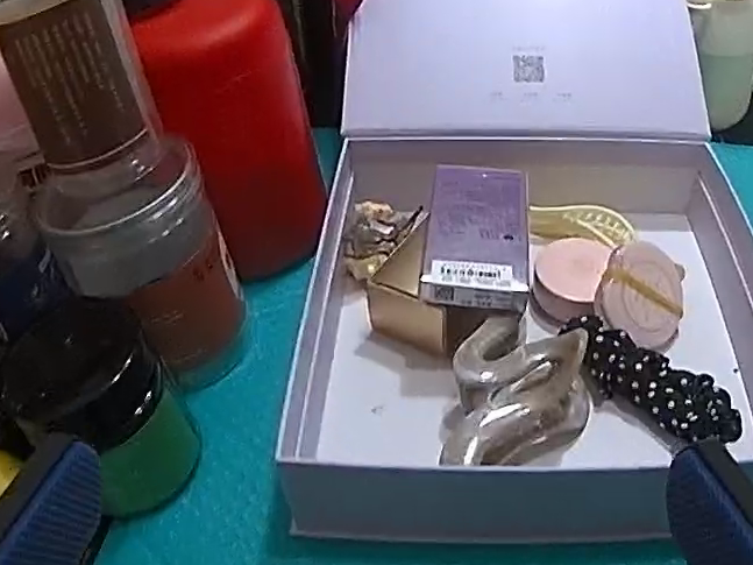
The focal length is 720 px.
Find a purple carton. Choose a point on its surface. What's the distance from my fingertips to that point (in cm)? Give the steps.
Where the fingertips would meet: at (375, 423), depth ≈ 13.1 cm
Purple carton: at (478, 225), depth ≈ 34.9 cm
Ahead = object depth - fingertip depth = 34.9 - 13.1 = 21.8 cm
Right of the fingertips ≈ 5.1 cm
Down from the fingertips ≈ -4.0 cm
Distance = √(ahead² + right² + down²) = √(21.8² + 5.1² + (-4.0)²) = 22.7 cm
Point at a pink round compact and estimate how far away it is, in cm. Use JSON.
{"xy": [569, 277], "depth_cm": 36.4}
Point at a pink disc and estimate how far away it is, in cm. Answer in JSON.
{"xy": [647, 306], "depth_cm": 34.2}
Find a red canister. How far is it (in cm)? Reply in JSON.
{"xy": [224, 126], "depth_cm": 34.9}
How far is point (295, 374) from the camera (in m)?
0.29
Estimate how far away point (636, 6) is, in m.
0.42
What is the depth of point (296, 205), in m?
0.40
